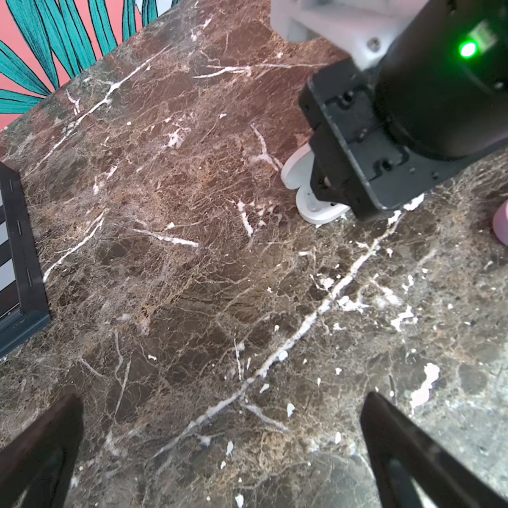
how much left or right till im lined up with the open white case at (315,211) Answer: 0.086 metres to the right
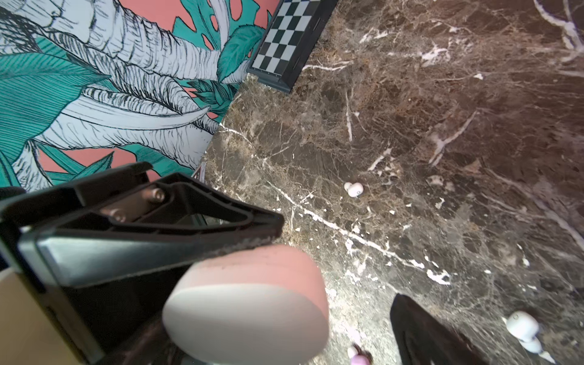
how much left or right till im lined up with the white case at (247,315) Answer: 0.013 metres to the left
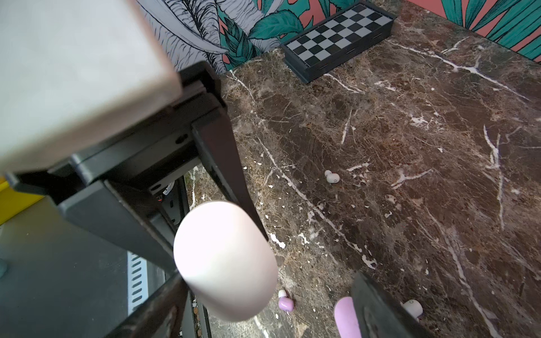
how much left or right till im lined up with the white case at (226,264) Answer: 0.019 metres to the left
